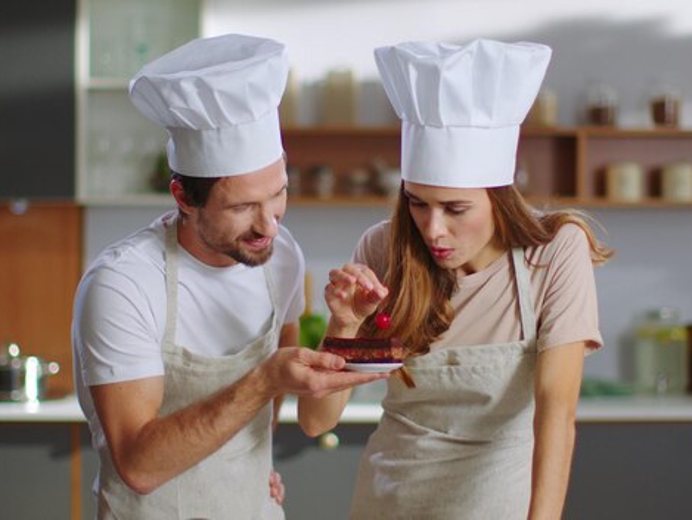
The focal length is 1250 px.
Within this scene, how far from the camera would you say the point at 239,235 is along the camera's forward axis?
2.08 m

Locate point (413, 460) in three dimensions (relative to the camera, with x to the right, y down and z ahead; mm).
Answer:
(124, 366, 2296)

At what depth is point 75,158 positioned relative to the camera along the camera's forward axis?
13.3 feet

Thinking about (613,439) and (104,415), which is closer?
(104,415)

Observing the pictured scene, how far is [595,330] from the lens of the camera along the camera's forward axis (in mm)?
2138

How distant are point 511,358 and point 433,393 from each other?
0.58ft

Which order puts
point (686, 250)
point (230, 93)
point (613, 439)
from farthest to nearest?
point (686, 250) → point (613, 439) → point (230, 93)

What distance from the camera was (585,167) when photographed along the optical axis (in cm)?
431

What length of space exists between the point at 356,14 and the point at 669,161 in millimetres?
1220

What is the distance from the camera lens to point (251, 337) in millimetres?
2270

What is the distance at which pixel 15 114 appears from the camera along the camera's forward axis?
13.3ft

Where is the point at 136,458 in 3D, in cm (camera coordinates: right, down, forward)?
(-34, 32, 204)

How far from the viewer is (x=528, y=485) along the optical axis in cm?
225

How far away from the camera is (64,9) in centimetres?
407

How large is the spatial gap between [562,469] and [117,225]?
2714 millimetres

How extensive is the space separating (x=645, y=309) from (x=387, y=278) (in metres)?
2.40

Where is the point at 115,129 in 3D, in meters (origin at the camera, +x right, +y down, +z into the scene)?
(-0.79, -0.45, 4.32)

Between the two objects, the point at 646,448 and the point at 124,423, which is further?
the point at 646,448

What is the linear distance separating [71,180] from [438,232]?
7.31 feet

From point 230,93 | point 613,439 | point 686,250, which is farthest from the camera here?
point 686,250

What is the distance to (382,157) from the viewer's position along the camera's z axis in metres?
4.40

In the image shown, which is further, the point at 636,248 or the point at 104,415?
the point at 636,248

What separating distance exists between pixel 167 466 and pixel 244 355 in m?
0.27
